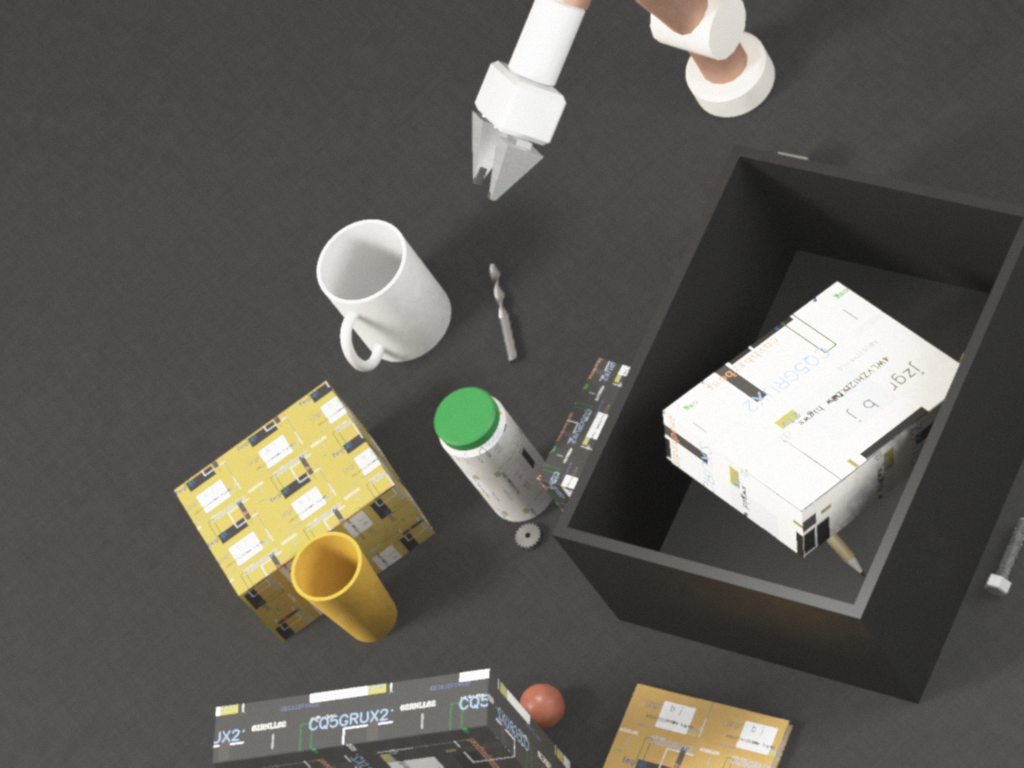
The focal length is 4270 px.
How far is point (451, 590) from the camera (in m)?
3.88
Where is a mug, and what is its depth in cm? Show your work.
Location: (382, 294)
Edges: (359, 222), (408, 359)
Size in pixels = √((408 - 359)² + (359 - 222)²) = 145 px
Physical size ≈ 13.8 cm
Depth = focal length · physical size / size in pixels = 4270 · 13.8 / 145 = 406.4 cm
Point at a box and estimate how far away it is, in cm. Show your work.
Location: (300, 502)
Edges: (223, 570), (383, 455)
Size in pixels = √((383 - 223)² + (570 - 455)²) = 197 px
Physical size ≈ 17.8 cm
Depth = focal length · physical size / size in pixels = 4270 · 17.8 / 197 = 385.8 cm
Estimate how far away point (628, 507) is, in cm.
374.6
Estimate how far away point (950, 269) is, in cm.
380.7
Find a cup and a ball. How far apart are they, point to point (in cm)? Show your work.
Cup: pixel (344, 586), depth ≈ 388.2 cm
Ball: pixel (543, 704), depth ≈ 374.1 cm
Offset across the image ≈ 20.4 cm
Depth offset = 388.2 - 374.1 = 14.1 cm
Distance = √(offset across the image² + depth offset²) = √(20.4² + 14.1²) = 24.8 cm
